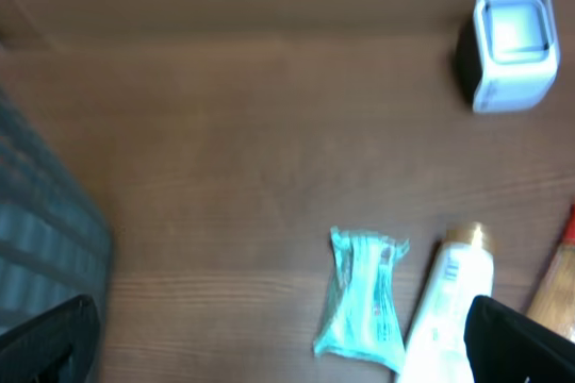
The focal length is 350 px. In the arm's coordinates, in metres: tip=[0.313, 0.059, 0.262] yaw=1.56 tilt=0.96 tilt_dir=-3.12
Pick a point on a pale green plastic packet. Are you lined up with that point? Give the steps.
Pale green plastic packet: at (359, 334)
Spot straight below the gripper: (287, 363)
Offset right in the picture ≈ 0.066 m
Offset up in the picture ≈ 0.023 m
Picture right, in the arm's axes = (cos(yaw), sin(yaw)) = (cos(1.56), sin(1.56)) = (0.011, 1.000)
Picture up, in the arm's axes = (-sin(yaw), cos(yaw)) = (-1.000, 0.011)
Move = offset right × picture right + offset up × picture up = 0.066 × (0.011, 1.000) + 0.023 × (-1.000, 0.011) = (-0.022, 0.066) m
Goal = tip + move = (0.313, 0.059) + (-0.022, 0.066) = (0.291, 0.125) m
Length of the move = √((-0.022)² + 0.066²) = 0.070 m
Lined up (within 0.02 m)? 0.070 ≥ 0.02, so no
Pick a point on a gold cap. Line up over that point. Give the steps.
Gold cap: at (471, 233)
Spot straight below the gripper: (287, 363)
Offset right in the picture ≈ 0.179 m
Offset up in the picture ≈ 0.111 m
Picture right, in the arm's axes = (cos(yaw), sin(yaw)) = (cos(1.56), sin(1.56)) = (0.011, 1.000)
Picture up, in the arm's axes = (-sin(yaw), cos(yaw)) = (-1.000, 0.011)
Move = offset right × picture right + offset up × picture up = 0.179 × (0.011, 1.000) + 0.111 × (-1.000, 0.011) = (-0.109, 0.180) m
Goal = tip + move = (0.313, 0.059) + (-0.109, 0.180) = (0.204, 0.239) m
Length of the move = √((-0.109)² + 0.180²) = 0.210 m
Lined up already (within 0.02 m)? 0.210 ≥ 0.02, so no
